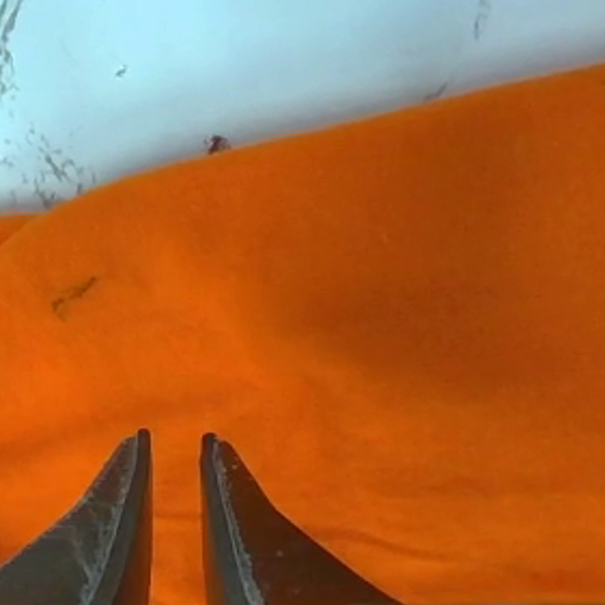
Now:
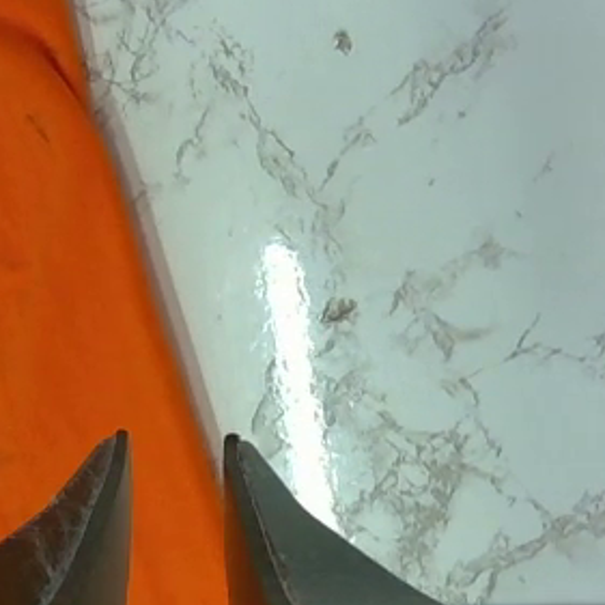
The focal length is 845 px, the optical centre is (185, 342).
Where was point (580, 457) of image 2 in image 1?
out of view
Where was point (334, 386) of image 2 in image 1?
out of view
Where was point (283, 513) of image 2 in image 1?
on the gripper
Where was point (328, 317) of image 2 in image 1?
hidden
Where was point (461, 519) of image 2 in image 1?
out of view
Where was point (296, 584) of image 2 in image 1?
on the gripper
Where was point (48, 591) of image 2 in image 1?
on the gripper
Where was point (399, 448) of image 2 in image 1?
out of view
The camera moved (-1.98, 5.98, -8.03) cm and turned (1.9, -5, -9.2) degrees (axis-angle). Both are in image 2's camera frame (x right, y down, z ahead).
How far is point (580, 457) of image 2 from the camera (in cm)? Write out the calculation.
In image 1: out of view, so can't triangulate
Estimated depth: about 24.7 cm
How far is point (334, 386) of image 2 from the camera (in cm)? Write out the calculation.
In image 1: out of view, so can't triangulate
Estimated depth: about 27.7 cm
